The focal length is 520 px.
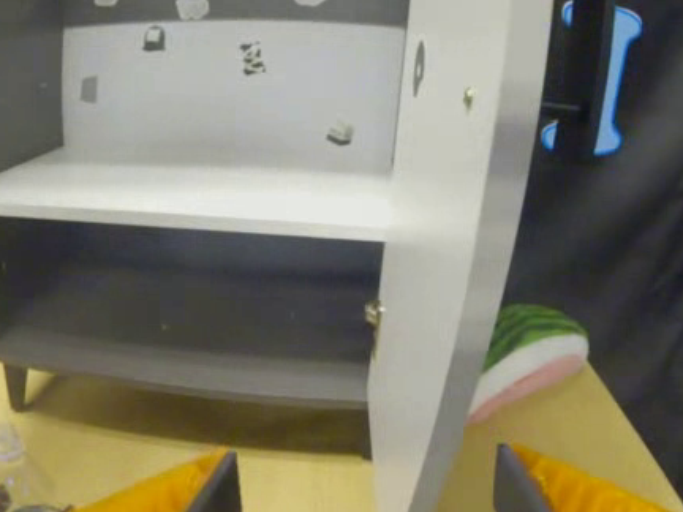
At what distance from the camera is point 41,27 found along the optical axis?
0.546m

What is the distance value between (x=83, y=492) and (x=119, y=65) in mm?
650

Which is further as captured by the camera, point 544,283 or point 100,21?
point 544,283

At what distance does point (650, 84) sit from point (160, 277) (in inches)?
34.78

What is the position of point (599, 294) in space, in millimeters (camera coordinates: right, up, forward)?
(498, -87, 883)

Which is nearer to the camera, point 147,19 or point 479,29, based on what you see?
point 479,29

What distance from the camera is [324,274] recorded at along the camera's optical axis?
2.585ft

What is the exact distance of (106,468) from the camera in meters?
0.542

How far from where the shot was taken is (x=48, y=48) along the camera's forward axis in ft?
1.899

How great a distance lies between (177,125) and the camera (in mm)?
671

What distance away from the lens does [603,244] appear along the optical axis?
83.3 centimetres

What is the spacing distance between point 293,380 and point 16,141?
0.504 meters

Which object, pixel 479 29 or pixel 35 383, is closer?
pixel 479 29

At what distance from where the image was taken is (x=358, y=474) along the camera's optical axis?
57.1 cm

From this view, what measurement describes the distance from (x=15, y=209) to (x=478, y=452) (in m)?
0.650

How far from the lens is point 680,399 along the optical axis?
0.977 metres

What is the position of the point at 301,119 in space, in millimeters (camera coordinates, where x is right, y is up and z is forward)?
(-56, 211, 664)

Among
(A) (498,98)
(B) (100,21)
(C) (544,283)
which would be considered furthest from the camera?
(C) (544,283)

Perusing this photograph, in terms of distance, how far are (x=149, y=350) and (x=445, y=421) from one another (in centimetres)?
48.7

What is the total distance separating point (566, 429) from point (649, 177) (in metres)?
0.510

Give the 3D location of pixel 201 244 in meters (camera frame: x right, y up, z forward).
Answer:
(-0.220, 0.021, 0.771)

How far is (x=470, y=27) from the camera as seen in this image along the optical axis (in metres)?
0.191

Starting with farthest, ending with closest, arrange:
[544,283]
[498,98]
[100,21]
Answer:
[544,283] → [100,21] → [498,98]
